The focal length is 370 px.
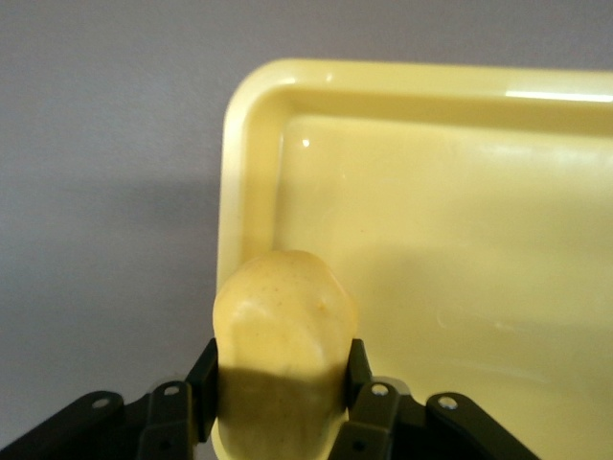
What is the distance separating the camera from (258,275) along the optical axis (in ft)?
0.456

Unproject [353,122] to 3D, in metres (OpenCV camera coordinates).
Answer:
(0.026, -0.065, 0.214)

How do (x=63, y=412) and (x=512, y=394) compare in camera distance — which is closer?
(x=63, y=412)

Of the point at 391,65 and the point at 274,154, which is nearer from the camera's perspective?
the point at 391,65

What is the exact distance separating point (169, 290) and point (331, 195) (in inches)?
5.52

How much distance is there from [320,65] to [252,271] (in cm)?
11.5

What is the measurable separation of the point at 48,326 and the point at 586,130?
0.400 m

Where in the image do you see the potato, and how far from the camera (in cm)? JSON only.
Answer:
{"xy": [283, 335], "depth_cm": 12.5}

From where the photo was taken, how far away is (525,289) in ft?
0.675

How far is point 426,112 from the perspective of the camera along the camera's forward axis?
19.5cm

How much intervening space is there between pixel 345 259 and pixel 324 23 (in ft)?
0.449

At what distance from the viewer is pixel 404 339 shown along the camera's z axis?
0.747ft

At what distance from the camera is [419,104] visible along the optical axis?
0.625 ft

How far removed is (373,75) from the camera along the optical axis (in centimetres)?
18.3

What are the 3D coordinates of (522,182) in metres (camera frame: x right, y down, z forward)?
(0.114, -0.028, 0.197)

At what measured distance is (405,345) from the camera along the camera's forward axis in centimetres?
22.8

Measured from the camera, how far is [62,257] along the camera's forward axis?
292 mm

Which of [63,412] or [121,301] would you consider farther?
[121,301]
